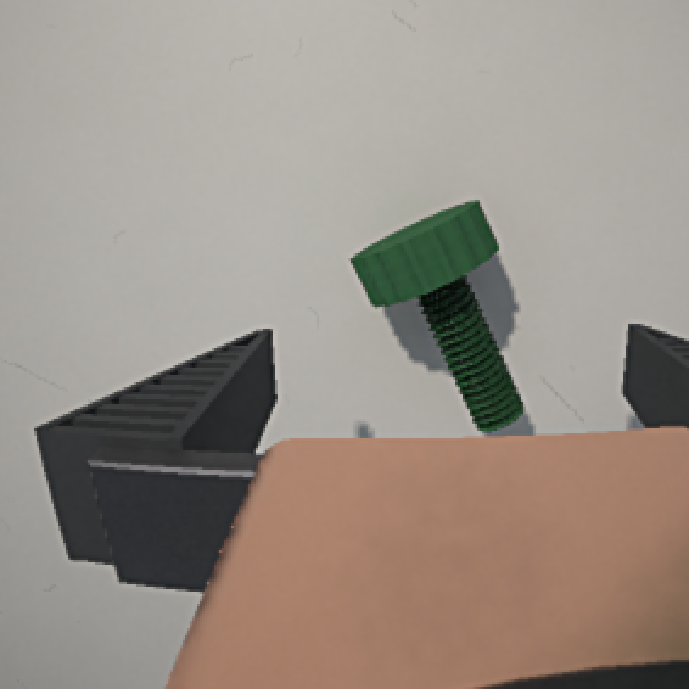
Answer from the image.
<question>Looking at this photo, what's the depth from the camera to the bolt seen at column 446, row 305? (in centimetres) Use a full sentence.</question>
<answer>The distance between the lens and the bolt seen at column 446, row 305 is 16.7 centimeters.</answer>
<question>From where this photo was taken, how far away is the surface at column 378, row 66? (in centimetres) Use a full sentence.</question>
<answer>The image puts the surface at column 378, row 66 at a depth of 17.7 centimeters.</answer>
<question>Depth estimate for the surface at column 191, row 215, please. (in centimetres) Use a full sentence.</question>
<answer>The surface at column 191, row 215 has a depth from the camera of 19.5 centimeters.</answer>
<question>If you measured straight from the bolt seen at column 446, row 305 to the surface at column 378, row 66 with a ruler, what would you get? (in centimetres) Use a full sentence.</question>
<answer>A string stretched from the bolt seen at column 446, row 305 to the surface at column 378, row 66 would measure 7.4 centimeters.</answer>
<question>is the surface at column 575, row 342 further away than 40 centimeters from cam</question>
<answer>no</answer>
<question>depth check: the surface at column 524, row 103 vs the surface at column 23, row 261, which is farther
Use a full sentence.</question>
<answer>When the surface at column 524, row 103 and the surface at column 23, row 261 are compared by camera distance, the farther is the surface at column 23, row 261.</answer>
